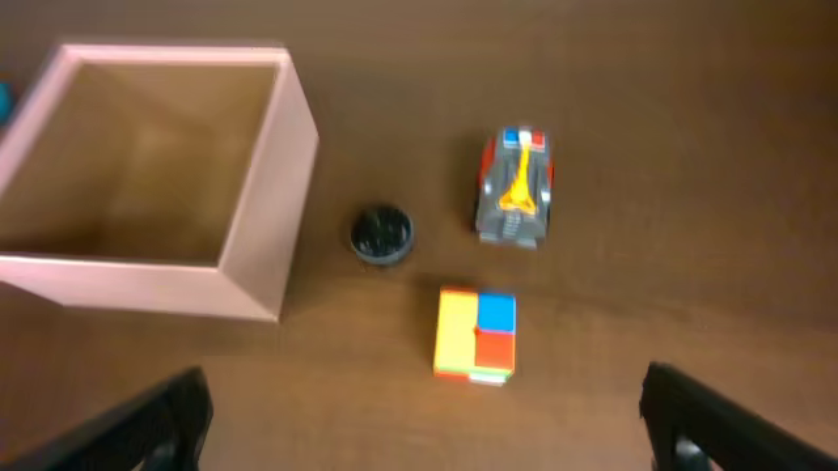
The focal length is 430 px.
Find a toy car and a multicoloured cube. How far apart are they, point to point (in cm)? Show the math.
Toy car: at (516, 168), depth ≈ 29.8 cm
Multicoloured cube: at (475, 327), depth ≈ 27.6 cm
Difference in the image plane ≈ 11.2 cm
Depth difference = 29.8 − 27.6 = 2.2 cm
Total distance = √(difference in the image plane² + depth difference²) = √(11.2² + 2.2²) = 11.4 cm
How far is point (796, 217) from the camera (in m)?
0.35
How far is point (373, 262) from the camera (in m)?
0.34
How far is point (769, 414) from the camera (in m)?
0.29
